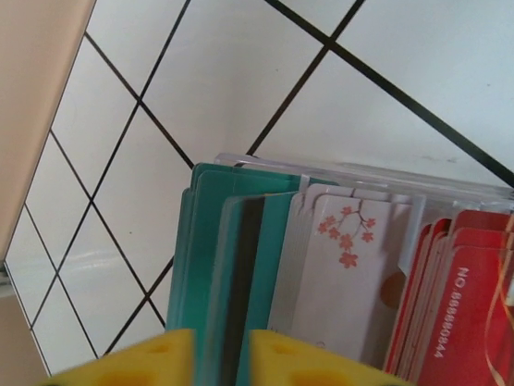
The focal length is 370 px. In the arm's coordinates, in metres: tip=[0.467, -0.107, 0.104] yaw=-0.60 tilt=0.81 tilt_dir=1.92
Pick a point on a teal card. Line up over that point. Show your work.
Teal card: pixel (234, 294)
Going straight down, the gripper lands at: (290, 315)
Offset right in the image ~ -0.014 m
Offset up in the image ~ 0.008 m
Image right, in the arm's axes = (cos(yaw), sin(yaw)) = (cos(-0.60), sin(-0.60)) = (0.825, -0.565)
Image up, in the arm's axes = (-sin(yaw), cos(yaw)) = (0.565, 0.825)
Move = offset right * image right + offset up * image up = -0.014 * (0.825, -0.565) + 0.008 * (0.565, 0.825) = (-0.007, 0.015) m
New position = tip + move = (0.467, -0.107) + (-0.007, 0.015) = (0.460, -0.092) m
Distance to move = sqrt((-0.007)**2 + 0.015**2) = 0.017 m
Lined up to begin with (within 0.02 m)? 0.017 < 0.02, so yes
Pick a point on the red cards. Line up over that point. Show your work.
Red cards: pixel (468, 303)
Going straight down, the gripper lands at: (290, 315)
Offset right in the image ~ 0.047 m
Offset up in the image ~ 0.009 m
Image right, in the arm's axes = (cos(yaw), sin(yaw)) = (cos(-0.60), sin(-0.60)) = (0.825, -0.565)
Image up, in the arm's axes = (-sin(yaw), cos(yaw)) = (0.565, 0.825)
Move = offset right * image right + offset up * image up = 0.047 * (0.825, -0.565) + 0.009 * (0.565, 0.825) = (0.044, -0.019) m
New position = tip + move = (0.467, -0.107) + (0.044, -0.019) = (0.511, -0.126) m
Distance to move = sqrt(0.044**2 + (-0.019)**2) = 0.048 m
Lined up to begin with (within 0.02 m)? 0.048 >= 0.02, so no
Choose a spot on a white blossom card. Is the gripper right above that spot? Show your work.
White blossom card: pixel (339, 267)
Going straight down, the gripper lands at: (290, 315)
Offset right in the image ~ 0.014 m
Offset up in the image ~ 0.017 m
Image right, in the arm's axes = (cos(yaw), sin(yaw)) = (cos(-0.60), sin(-0.60)) = (0.825, -0.565)
Image up, in the arm's axes = (-sin(yaw), cos(yaw)) = (0.565, 0.825)
Move = offset right * image right + offset up * image up = 0.014 * (0.825, -0.565) + 0.017 * (0.565, 0.825) = (0.021, 0.006) m
New position = tip + move = (0.467, -0.107) + (0.021, 0.006) = (0.488, -0.101) m
Distance to move = sqrt(0.021**2 + 0.006**2) = 0.022 m
Lined up (within 0.02 m)? 0.022 >= 0.02, so no
